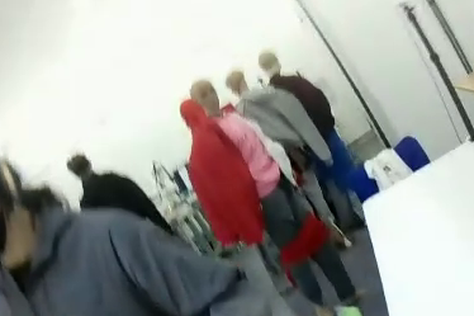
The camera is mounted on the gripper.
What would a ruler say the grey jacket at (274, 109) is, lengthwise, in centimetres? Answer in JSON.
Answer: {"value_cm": 75.8}
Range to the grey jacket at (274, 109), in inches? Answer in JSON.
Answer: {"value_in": 121.7}
